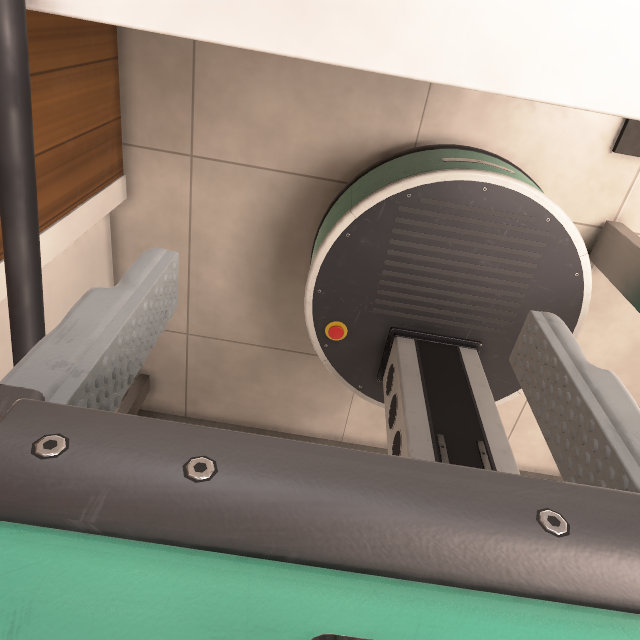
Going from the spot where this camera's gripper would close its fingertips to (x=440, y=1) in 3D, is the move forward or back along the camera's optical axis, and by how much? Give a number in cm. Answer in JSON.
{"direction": "forward", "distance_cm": 10.2}

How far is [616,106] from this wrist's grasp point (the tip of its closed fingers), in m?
0.23

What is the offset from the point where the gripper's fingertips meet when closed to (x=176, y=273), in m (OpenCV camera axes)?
(-0.054, -0.010, -0.007)

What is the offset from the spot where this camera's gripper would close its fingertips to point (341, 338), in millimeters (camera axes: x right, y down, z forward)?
(36, 44, 925)

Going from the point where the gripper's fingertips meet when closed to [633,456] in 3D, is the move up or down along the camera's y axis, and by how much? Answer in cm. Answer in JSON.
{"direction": "down", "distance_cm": 3.3}

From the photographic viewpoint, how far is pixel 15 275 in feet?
1.00

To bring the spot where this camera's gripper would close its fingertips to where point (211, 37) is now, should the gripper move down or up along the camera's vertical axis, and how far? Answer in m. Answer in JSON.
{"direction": "up", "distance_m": 0.152}

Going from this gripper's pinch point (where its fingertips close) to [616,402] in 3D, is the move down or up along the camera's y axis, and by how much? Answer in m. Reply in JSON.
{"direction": "down", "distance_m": 0.024}

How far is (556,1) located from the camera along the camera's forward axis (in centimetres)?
26.4

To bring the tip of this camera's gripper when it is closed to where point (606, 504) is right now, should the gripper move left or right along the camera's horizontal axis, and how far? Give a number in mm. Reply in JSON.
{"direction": "right", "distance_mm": 33}

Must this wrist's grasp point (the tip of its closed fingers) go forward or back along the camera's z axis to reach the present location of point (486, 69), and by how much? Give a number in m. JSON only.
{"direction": "forward", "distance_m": 0.117}

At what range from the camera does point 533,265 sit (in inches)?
38.43

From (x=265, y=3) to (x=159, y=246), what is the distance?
3.608 ft

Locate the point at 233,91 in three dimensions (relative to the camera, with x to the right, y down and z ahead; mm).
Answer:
(-187, -494, 1101)

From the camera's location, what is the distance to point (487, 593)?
0.06 metres

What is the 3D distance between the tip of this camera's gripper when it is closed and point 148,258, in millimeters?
63

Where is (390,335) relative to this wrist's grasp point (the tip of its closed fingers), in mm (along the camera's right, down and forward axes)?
(138, 37, 907)

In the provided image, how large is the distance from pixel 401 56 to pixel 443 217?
68.4 cm

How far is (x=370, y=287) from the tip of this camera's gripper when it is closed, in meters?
0.87

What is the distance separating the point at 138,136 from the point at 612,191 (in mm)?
1089
